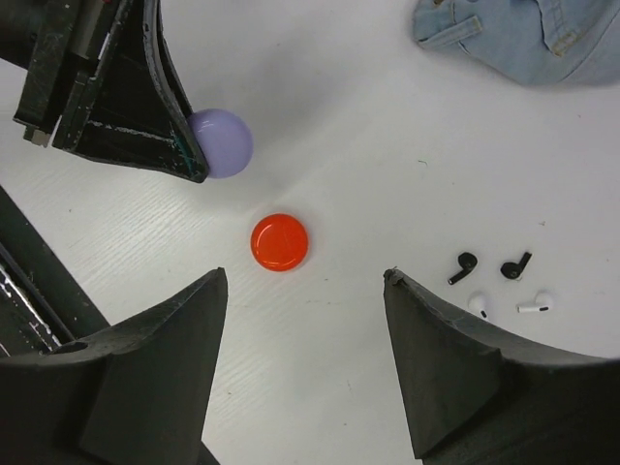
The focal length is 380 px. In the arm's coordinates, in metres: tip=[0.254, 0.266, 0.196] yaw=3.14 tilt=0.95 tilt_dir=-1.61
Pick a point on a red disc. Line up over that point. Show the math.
Red disc: at (278, 237)
Where the gripper would land: (296, 265)
Offset right in the picture ≈ -0.014 m
Offset up in the picture ≈ 0.023 m
Picture right, in the arm's axes = (cos(yaw), sin(yaw)) = (cos(3.14), sin(3.14)) = (-1.000, 0.002)
Picture up, in the arm's axes = (-sin(yaw), cos(yaw)) = (-0.002, -1.000)
Move = offset right × picture right + offset up × picture up = -0.014 × (-1.000, 0.002) + 0.023 × (-0.002, -1.000) = (0.014, -0.023) m
New position = tip + move = (0.254, 0.266) + (0.014, -0.023) = (0.268, 0.243) m
Distance to move = √(0.014² + (-0.023)²) = 0.027 m
Lined up before moving (within 0.02 m)? 0.027 ≥ 0.02, so no
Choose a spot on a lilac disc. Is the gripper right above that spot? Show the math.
Lilac disc: at (223, 135)
Where the gripper would land: (296, 265)
Offset right in the picture ≈ -0.047 m
Offset up in the picture ≈ 0.084 m
Picture right, in the arm's axes = (cos(yaw), sin(yaw)) = (cos(3.14), sin(3.14)) = (-1.000, 0.002)
Picture up, in the arm's axes = (-sin(yaw), cos(yaw)) = (-0.002, -1.000)
Move = offset right × picture right + offset up × picture up = -0.047 × (-1.000, 0.002) + 0.084 × (-0.002, -1.000) = (0.047, -0.084) m
New position = tip + move = (0.254, 0.266) + (0.047, -0.084) = (0.301, 0.182) m
Distance to move = √(0.047² + (-0.084)²) = 0.096 m
Lined up (within 0.02 m)? 0.096 ≥ 0.02, so no
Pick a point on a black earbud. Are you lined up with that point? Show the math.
Black earbud: at (511, 270)
Where the gripper would land: (296, 265)
Offset right in the picture ≈ 0.192 m
Offset up in the picture ≈ -0.006 m
Picture right, in the arm's axes = (cos(yaw), sin(yaw)) = (cos(3.14), sin(3.14)) = (-1.000, 0.002)
Picture up, in the arm's axes = (-sin(yaw), cos(yaw)) = (-0.002, -1.000)
Move = offset right × picture right + offset up × picture up = 0.192 × (-1.000, 0.002) + (-0.006) × (-0.002, -1.000) = (-0.192, 0.006) m
New position = tip + move = (0.254, 0.266) + (-0.192, 0.006) = (0.062, 0.272) m
Distance to move = √((-0.192)² + 0.006²) = 0.192 m
Lined up (within 0.02 m)? 0.192 ≥ 0.02, so no
